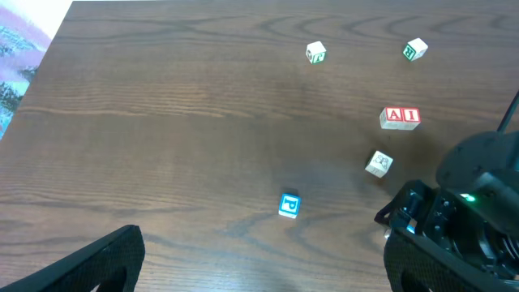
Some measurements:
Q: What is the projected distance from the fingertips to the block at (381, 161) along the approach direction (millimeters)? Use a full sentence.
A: The axial distance from the jaws to the block at (381, 161) is 316 millimetres.
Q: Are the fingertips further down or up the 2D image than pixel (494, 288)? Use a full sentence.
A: The fingertips are further up in the 2D image.
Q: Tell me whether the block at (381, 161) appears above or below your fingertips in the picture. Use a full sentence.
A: In the picture, the block at (381, 161) is above the fingertips.
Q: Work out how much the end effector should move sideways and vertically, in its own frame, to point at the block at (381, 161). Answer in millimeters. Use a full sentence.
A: The in-plane displacement from the gripper axis to the block at (381, 161) amounts to 202 millimetres to the right and 146 millimetres down.
